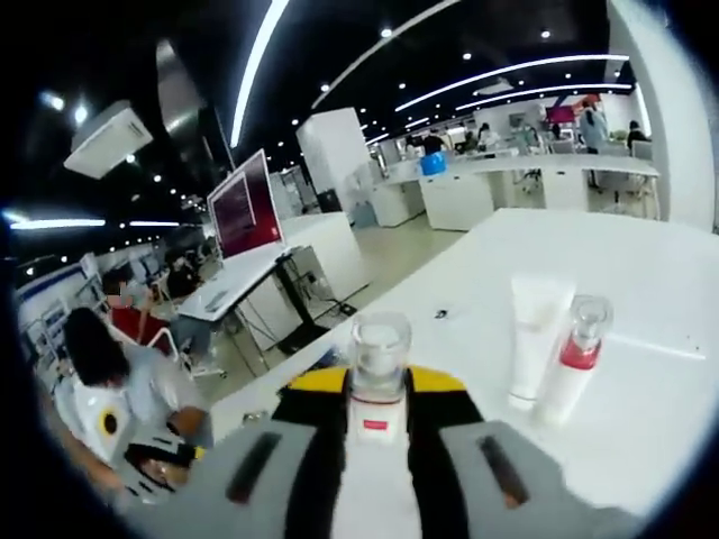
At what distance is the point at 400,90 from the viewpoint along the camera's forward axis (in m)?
4.168

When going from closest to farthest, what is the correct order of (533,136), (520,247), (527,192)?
(520,247) → (527,192) → (533,136)

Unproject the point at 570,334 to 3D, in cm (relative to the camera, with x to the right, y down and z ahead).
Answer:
(15.7, 5.7, 13.6)

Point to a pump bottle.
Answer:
(571, 359)

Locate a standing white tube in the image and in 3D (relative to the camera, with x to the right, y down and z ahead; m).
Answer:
(535,337), at (0.135, 0.062, 0.159)

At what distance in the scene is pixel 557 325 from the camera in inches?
5.61

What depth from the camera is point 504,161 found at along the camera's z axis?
2467 millimetres

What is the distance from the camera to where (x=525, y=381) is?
0.181 metres

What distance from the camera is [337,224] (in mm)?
2004

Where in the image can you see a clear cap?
(380, 343)

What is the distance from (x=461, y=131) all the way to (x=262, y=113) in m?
4.403

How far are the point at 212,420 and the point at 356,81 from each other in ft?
15.651

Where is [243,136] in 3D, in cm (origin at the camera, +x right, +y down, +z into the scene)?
(-269.6, -260.0, 374.2)

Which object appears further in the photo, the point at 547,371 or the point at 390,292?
the point at 390,292

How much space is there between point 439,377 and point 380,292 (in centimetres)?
207.0

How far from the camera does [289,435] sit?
2.13 inches

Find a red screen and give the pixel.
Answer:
(239, 208)

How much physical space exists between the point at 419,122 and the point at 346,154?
7.407 feet

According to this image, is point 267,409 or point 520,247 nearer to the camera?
point 267,409

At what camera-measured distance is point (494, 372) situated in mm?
275

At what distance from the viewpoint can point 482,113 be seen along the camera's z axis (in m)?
4.348
